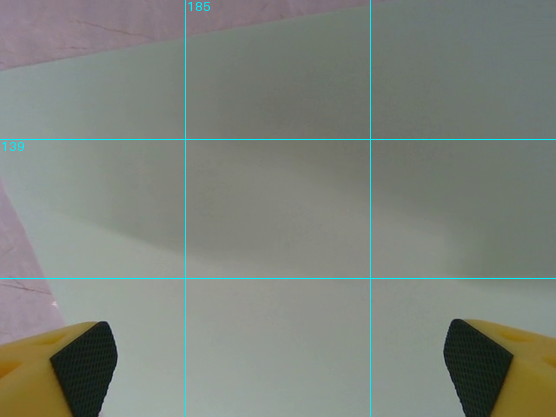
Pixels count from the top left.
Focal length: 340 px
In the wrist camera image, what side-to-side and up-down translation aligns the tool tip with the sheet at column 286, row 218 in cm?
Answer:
right by 0; up by 2
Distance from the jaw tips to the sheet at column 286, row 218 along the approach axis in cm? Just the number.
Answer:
3
